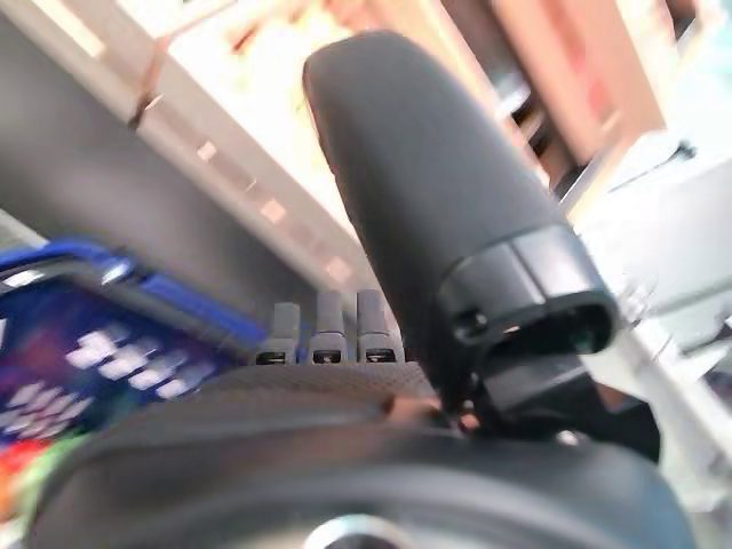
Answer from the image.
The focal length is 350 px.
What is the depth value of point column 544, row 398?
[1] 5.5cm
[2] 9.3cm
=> 1
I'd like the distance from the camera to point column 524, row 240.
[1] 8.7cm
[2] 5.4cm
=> 2
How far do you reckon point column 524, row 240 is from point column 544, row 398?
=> 2.5cm
